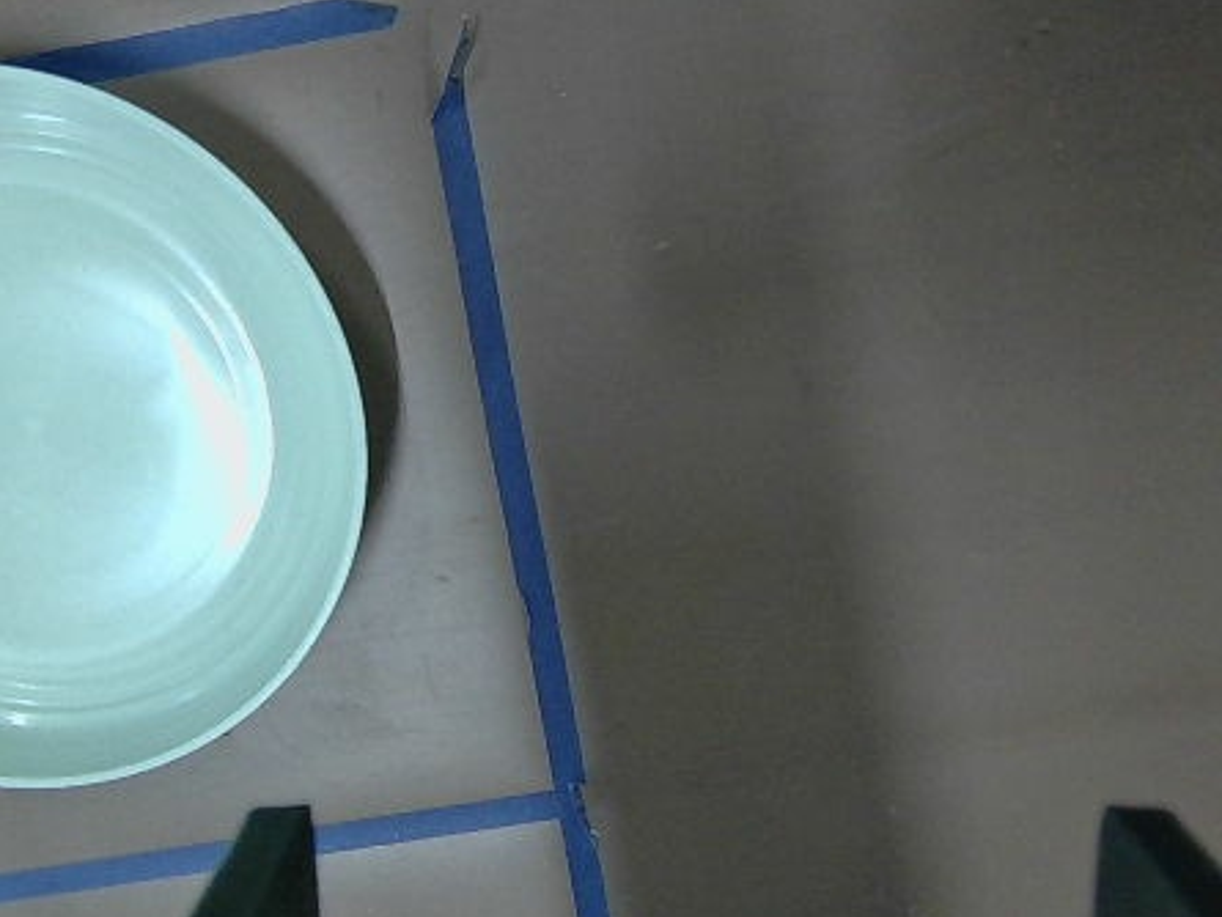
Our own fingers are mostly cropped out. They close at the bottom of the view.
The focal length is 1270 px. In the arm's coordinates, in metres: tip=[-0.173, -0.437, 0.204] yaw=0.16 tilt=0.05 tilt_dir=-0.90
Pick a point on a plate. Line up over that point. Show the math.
Plate: pixel (26, 413)
Where the gripper would land: (604, 517)
Error right in the picture ≈ -0.161 m
Error up in the picture ≈ 0.035 m
Picture right, in the arm's axes = (cos(yaw), sin(yaw)) = (cos(0.16), sin(0.16)) = (0.987, 0.159)
Picture up, in the arm's axes = (-sin(yaw), cos(yaw)) = (-0.159, 0.987)
Move = error right × picture right + error up × picture up = -0.161 × (0.987, 0.159) + 0.035 × (-0.159, 0.987) = (-0.164, 0.009) m
New position = tip + move = (-0.173, -0.437) + (-0.164, 0.009) = (-0.337, -0.428) m
Distance to move = √((-0.164)² + 0.009²) = 0.164 m
Lined up already (within 0.02 m)? 0.164 ≥ 0.02, so no
